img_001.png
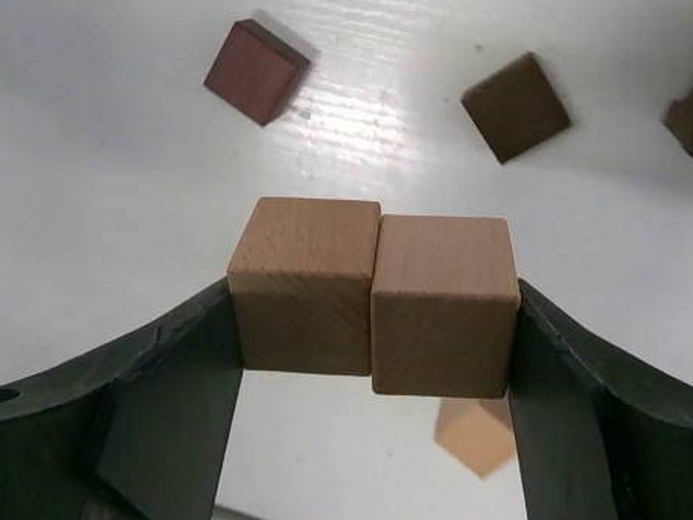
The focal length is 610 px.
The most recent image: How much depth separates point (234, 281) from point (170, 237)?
Roughly 156 mm.

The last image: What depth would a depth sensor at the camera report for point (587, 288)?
Roughly 245 mm.

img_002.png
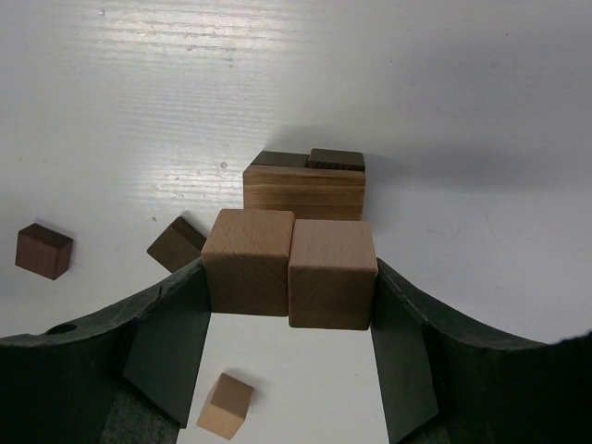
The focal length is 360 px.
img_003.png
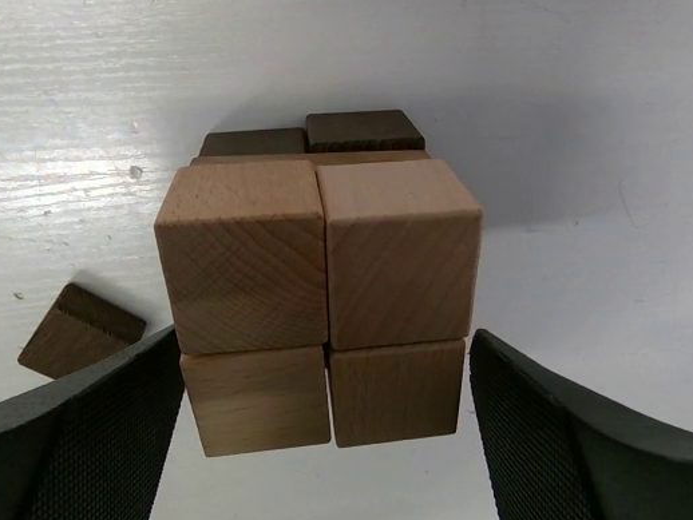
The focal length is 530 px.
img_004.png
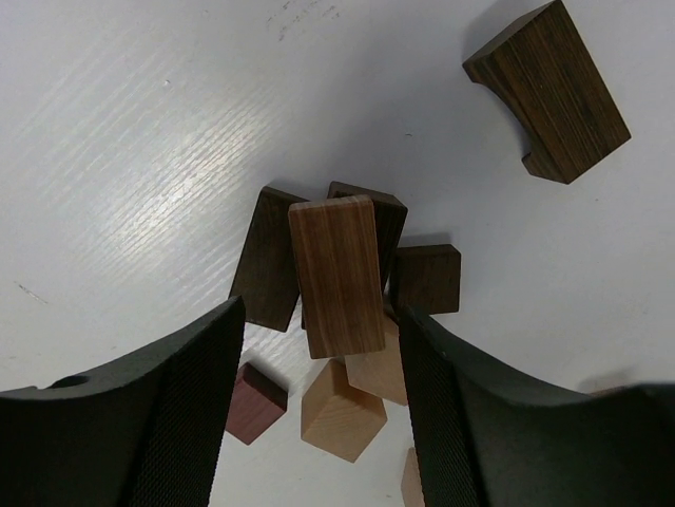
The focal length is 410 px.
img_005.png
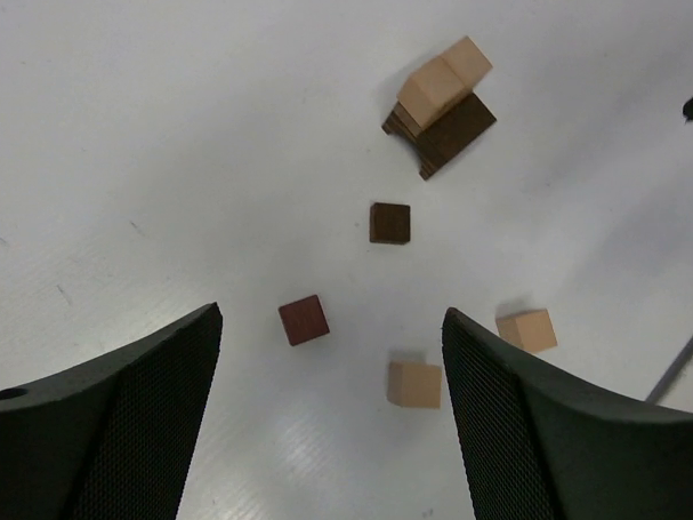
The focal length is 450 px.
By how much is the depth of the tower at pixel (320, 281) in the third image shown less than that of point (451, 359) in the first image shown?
33 mm.

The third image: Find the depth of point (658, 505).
Roughly 57 mm.

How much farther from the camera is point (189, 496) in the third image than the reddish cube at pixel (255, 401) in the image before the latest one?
34 mm.

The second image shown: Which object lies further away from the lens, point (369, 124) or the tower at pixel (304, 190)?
Point (369, 124).

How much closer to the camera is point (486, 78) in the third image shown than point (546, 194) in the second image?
54 mm.

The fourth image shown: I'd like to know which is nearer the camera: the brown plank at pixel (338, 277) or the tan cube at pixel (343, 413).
The brown plank.

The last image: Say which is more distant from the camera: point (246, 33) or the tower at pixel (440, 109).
Point (246, 33).

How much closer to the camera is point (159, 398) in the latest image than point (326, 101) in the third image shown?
51 mm.

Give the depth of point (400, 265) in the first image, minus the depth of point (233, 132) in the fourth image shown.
-44 mm.

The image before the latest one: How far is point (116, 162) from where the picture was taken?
Roughly 175 mm.

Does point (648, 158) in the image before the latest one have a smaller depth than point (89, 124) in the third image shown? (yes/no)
No.

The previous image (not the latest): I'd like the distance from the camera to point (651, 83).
Roughly 176 mm.

